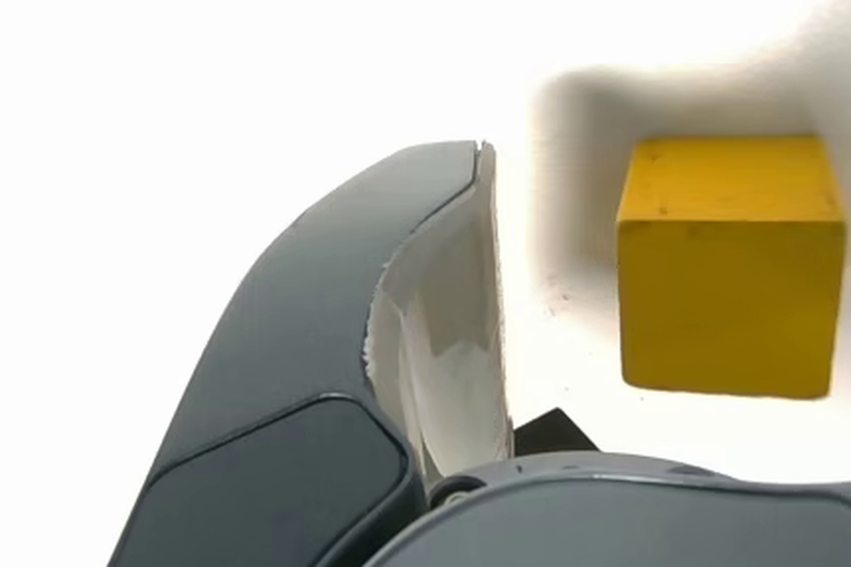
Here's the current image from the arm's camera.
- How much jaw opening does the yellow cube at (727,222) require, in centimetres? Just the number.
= 3.9
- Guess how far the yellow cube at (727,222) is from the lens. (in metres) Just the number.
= 0.138
